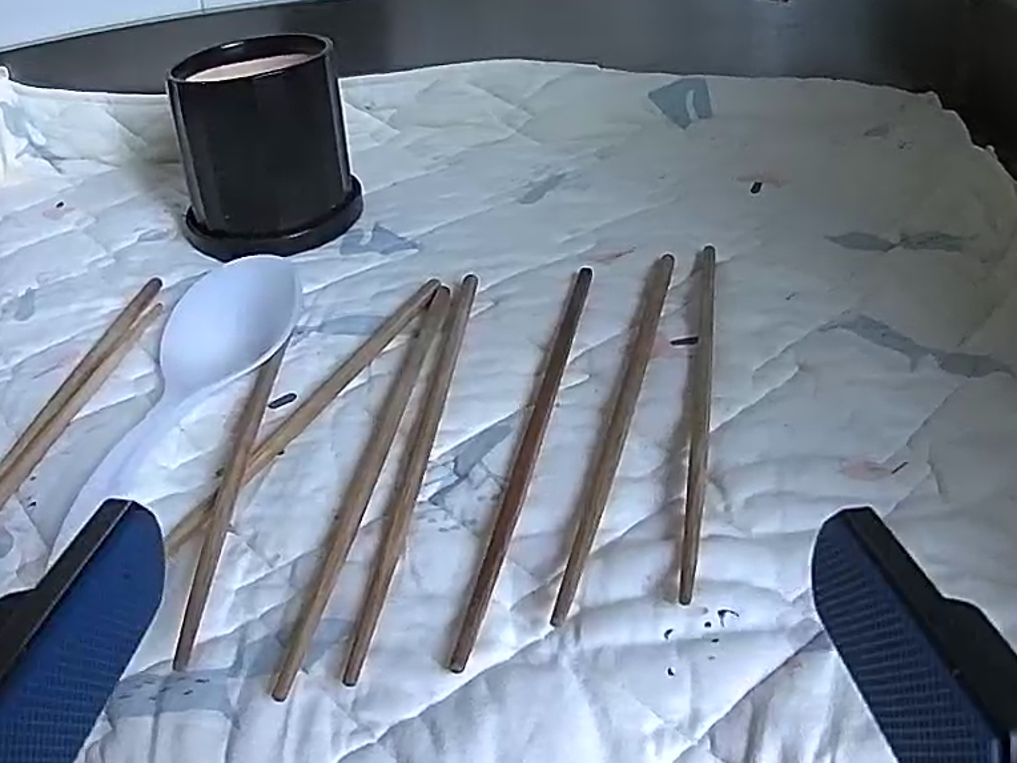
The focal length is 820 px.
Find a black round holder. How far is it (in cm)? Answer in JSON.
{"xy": [260, 117], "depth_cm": 43.5}
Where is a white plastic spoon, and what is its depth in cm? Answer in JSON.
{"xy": [237, 309], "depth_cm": 39.6}
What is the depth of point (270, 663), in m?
0.231
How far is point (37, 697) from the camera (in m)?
0.068
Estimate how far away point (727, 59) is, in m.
0.607
